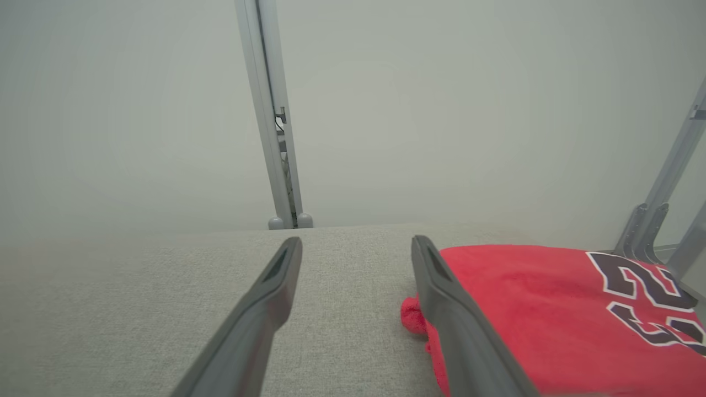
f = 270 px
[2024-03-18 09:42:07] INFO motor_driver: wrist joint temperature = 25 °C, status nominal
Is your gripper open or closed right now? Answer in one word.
Open
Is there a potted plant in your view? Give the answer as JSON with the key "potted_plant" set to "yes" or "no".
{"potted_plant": "no"}
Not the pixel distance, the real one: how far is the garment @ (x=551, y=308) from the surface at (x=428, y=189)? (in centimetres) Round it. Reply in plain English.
Best guess: 53 cm.
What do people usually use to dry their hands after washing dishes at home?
A kitchen towel
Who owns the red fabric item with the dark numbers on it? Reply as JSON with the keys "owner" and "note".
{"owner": null, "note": "I can't tell who owns it from a photo."}
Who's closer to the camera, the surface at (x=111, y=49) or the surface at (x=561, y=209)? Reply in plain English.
I'd say the surface at (x=111, y=49).
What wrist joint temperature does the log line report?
25 °C
